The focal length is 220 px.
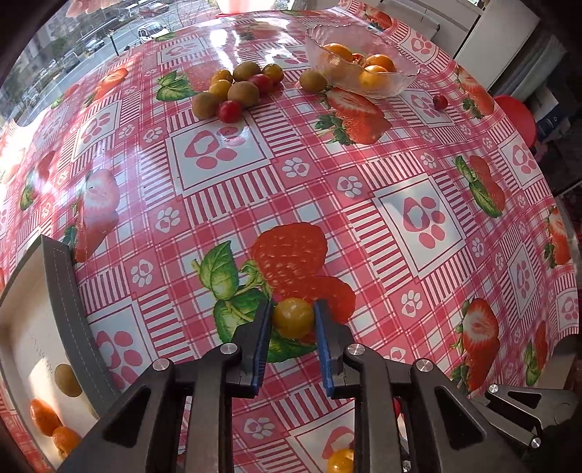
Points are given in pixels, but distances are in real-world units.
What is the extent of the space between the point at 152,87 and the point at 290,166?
0.210 m

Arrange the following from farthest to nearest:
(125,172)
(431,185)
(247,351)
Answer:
(431,185) > (125,172) > (247,351)

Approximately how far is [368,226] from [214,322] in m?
0.117

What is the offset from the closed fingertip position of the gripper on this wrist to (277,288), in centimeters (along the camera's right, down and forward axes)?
(-0.9, -1.1, 0.1)

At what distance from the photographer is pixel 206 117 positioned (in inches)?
6.13

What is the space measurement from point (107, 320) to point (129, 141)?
6.19 inches

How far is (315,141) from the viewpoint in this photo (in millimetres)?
164

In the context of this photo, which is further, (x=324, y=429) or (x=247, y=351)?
(x=324, y=429)

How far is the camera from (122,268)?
0.124m

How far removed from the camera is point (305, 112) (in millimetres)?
172

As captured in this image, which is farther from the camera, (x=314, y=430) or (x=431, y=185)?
(x=431, y=185)

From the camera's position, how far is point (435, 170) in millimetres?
171

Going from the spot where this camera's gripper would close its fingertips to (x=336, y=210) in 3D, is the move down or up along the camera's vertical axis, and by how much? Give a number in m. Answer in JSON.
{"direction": "up", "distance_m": 0.060}

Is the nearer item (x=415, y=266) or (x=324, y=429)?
(x=324, y=429)

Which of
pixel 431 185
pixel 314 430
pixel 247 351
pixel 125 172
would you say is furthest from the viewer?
pixel 431 185

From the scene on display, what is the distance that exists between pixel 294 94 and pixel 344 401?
255mm

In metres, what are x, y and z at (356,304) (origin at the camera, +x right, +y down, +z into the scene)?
(0.039, 0.035, 0.133)

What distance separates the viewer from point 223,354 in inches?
2.91

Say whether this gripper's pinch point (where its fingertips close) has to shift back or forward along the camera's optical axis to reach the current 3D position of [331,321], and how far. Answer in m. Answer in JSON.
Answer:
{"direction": "back", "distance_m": 0.031}

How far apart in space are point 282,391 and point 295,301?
5.9cm

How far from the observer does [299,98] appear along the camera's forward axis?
0.177 m

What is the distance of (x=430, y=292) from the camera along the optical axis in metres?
0.141

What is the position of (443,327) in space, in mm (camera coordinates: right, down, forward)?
(114, 59, 135)

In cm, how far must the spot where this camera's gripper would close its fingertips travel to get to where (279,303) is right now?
1.4

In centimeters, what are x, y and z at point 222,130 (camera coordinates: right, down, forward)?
(-5.8, -9.7, 16.0)

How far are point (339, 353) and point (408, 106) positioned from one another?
0.265 m

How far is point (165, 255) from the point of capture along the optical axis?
13.0 centimetres
